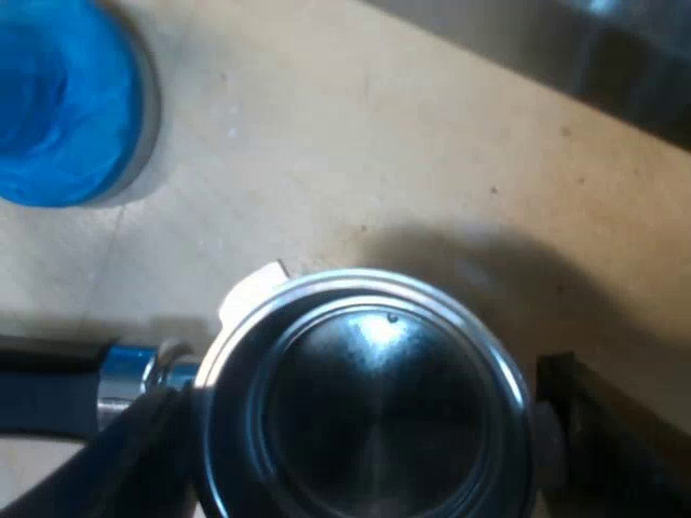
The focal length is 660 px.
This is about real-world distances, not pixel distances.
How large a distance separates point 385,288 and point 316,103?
57 millimetres

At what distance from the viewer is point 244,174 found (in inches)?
6.07

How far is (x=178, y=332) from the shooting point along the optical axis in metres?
0.163

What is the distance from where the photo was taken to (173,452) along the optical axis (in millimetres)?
99

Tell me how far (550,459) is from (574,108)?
0.070 meters

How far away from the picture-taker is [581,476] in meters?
0.098

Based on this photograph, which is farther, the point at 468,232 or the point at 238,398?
the point at 468,232

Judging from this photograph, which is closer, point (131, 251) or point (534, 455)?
point (534, 455)

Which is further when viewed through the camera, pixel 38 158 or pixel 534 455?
pixel 38 158

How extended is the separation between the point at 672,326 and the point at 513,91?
0.188ft

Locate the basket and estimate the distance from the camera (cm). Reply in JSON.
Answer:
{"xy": [65, 103], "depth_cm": 14.2}

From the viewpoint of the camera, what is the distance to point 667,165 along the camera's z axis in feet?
0.427

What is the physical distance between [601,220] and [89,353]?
11.3 centimetres

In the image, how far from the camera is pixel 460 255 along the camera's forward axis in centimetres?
14.3

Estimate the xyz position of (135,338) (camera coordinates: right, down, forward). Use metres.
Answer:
(-0.055, 0.017, 0.166)

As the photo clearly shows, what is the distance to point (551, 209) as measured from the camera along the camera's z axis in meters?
0.137

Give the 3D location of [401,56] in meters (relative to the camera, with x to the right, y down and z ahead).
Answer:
(0.010, -0.046, 0.142)

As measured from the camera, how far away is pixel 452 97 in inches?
5.51
